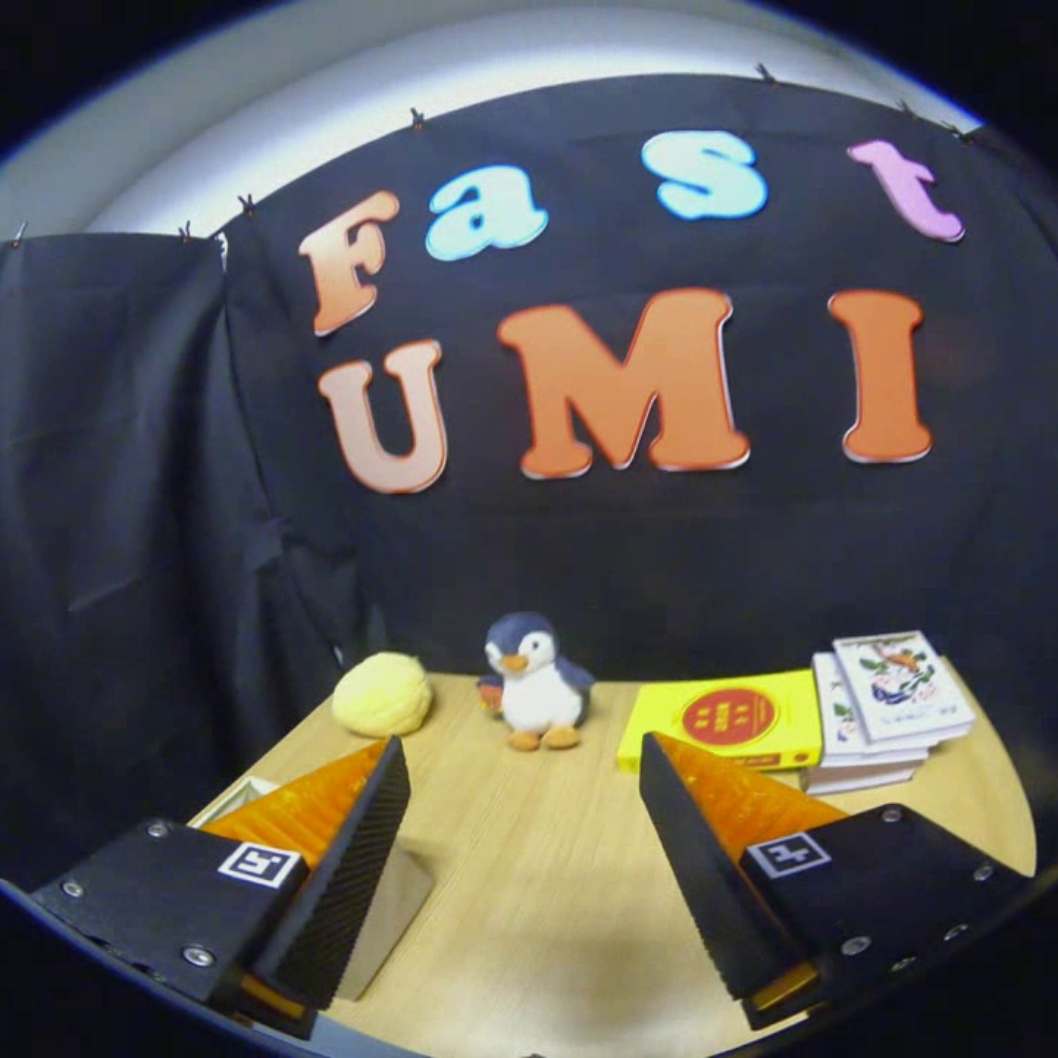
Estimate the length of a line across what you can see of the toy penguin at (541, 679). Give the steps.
True size ≈ 12.5 cm
Edges: (500, 688), (587, 670)
Size in the image = √((587 − 500)² + (688 − 670)²) = 89 px
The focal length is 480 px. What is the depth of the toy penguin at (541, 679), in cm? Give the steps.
Distance = focal length × true size / size in the image = 480 × 12.5 / 89 = 67.4 cm
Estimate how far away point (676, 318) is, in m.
0.608
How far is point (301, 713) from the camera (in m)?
1.119
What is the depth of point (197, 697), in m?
0.887
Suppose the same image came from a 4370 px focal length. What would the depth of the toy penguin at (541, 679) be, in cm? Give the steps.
Distance = focal length × true size / size in the image = 4370 × 12.5 / 89 = 613.8 cm
